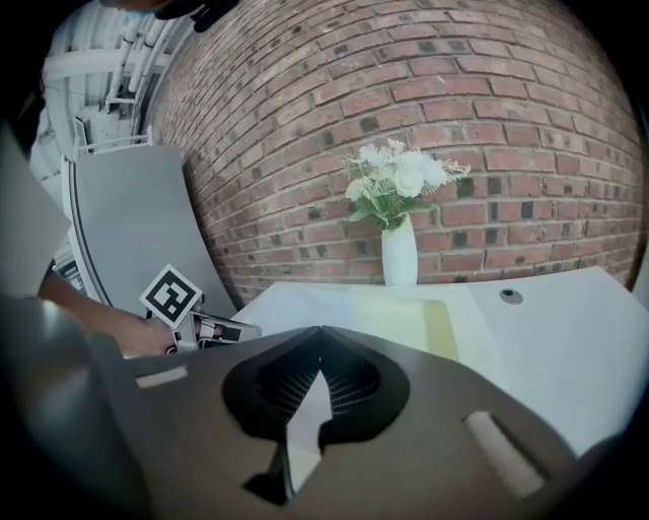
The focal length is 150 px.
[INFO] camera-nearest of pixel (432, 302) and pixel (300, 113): Pixel (432, 302)
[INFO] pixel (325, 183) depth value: 15 inches
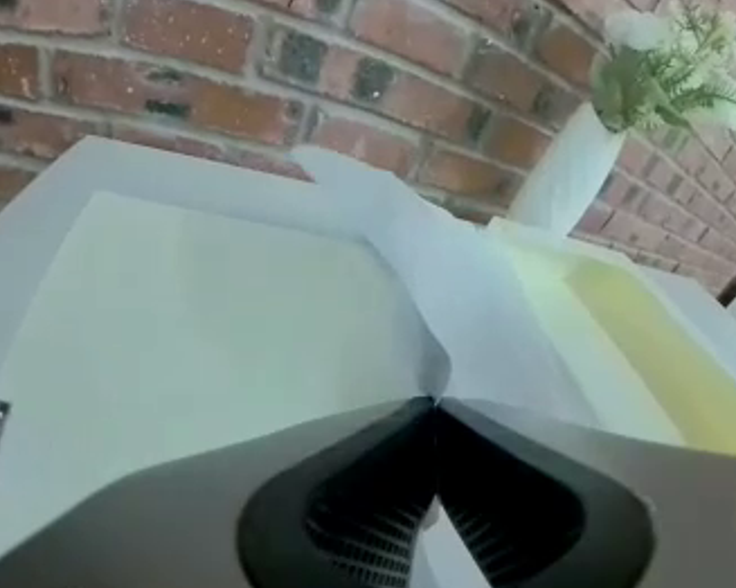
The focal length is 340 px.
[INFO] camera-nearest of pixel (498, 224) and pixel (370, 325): Pixel (370, 325)
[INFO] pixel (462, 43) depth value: 10 inches
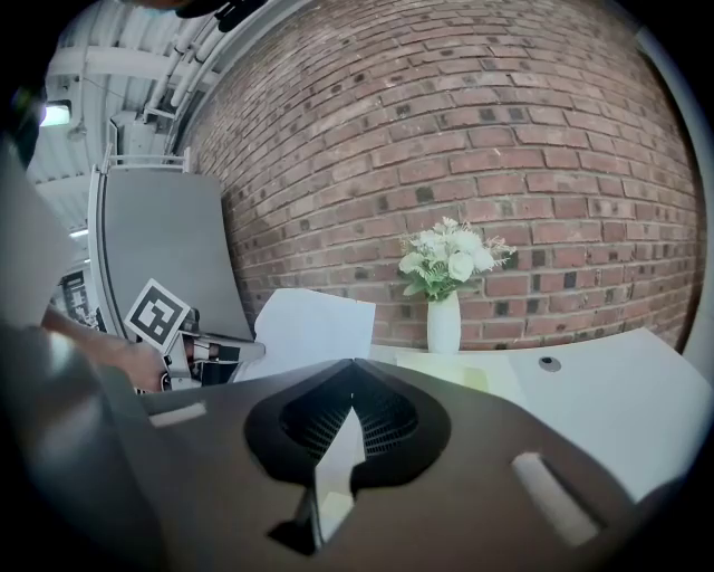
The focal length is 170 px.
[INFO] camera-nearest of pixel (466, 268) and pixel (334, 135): Pixel (466, 268)
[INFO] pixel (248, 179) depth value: 23 inches
